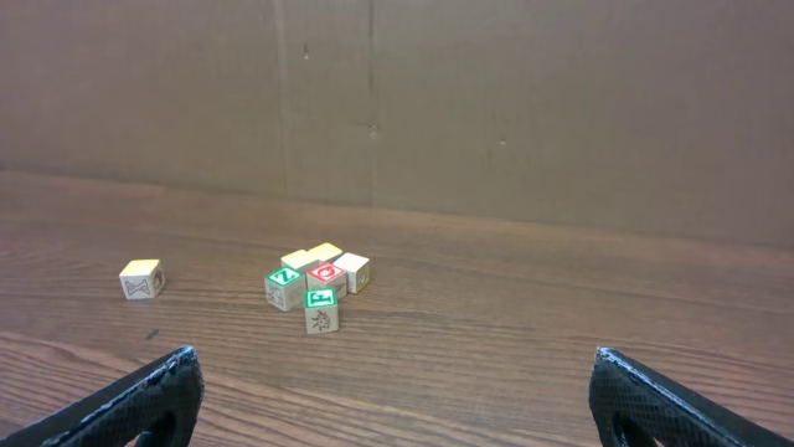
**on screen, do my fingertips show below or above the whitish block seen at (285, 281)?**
Below.

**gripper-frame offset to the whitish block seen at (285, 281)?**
110mm left; 151mm down; 271mm forward.

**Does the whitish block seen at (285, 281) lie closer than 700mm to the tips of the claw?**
Yes.

